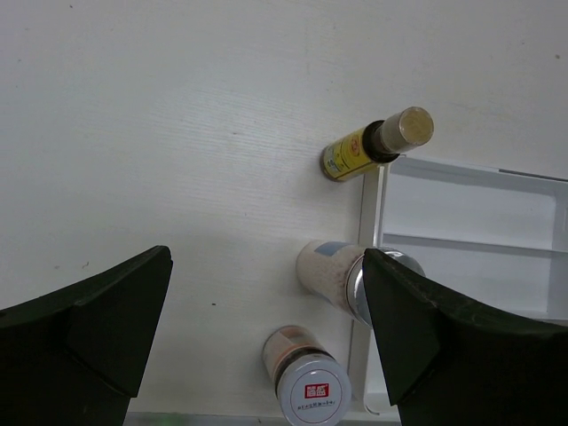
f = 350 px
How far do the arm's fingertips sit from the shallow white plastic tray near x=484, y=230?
0.370 m

